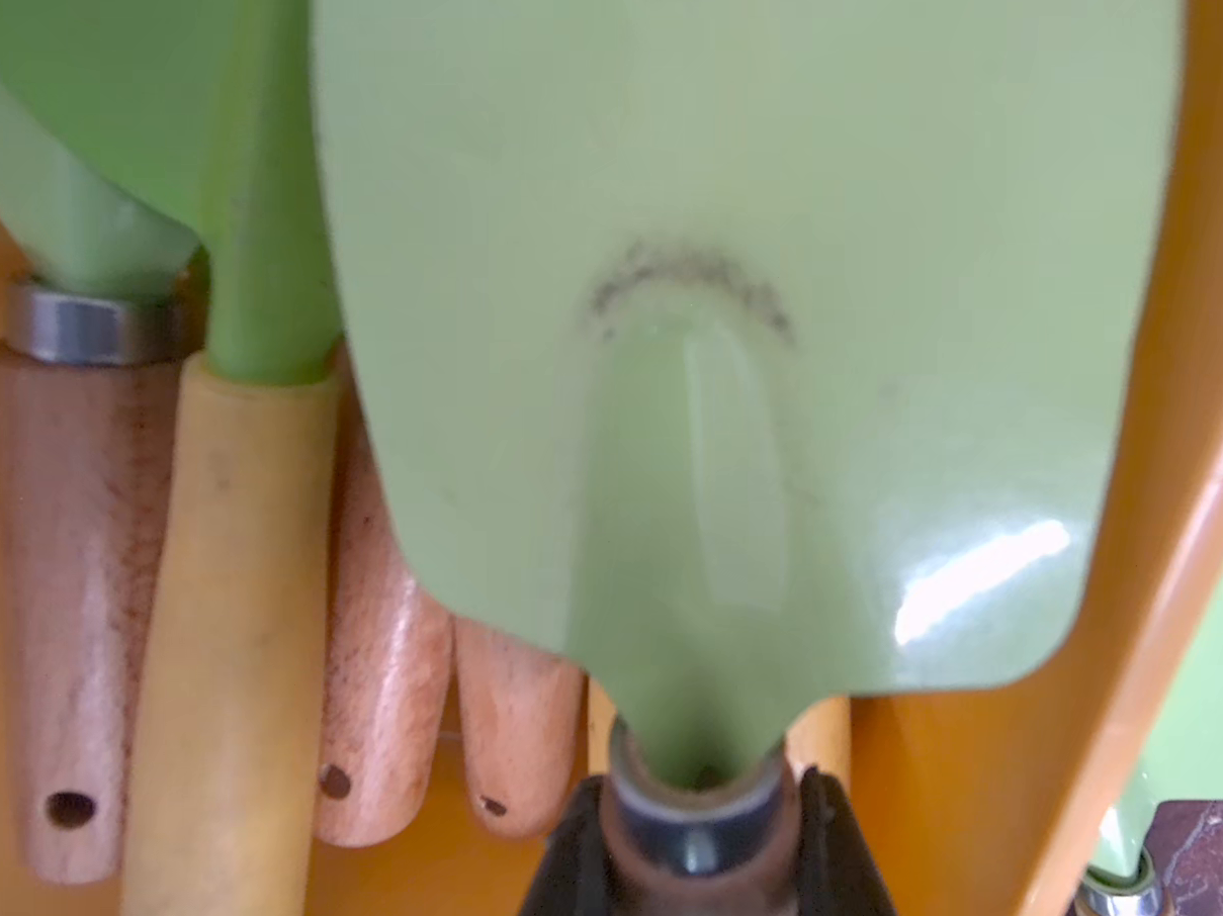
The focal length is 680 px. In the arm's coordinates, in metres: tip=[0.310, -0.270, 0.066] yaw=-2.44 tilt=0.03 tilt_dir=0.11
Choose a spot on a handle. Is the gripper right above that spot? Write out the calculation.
Handle: at (233, 668)
Going straight down, the gripper lands at: (712, 812)
Error right in the image ≈ -0.064 m
Error up in the image ≈ 0.022 m
Image right, in the arm's axes = (cos(yaw), sin(yaw)) = (cos(-2.44), sin(-2.44)) = (-0.764, -0.645)
Image up, in the arm's axes = (-sin(yaw), cos(yaw)) = (0.645, -0.764)
Move = error right * image right + error up * image up = -0.064 * (-0.764, -0.645) + 0.022 * (0.645, -0.764) = (0.063, 0.024) m
Target = tip + move = (0.310, -0.270) + (0.063, 0.024) = (0.373, -0.246) m
Length of the move = sqrt(0.063^2 + 0.024^2) = 0.067 m
Lined up (within 0.02 m)? 0.067 >= 0.02, so no
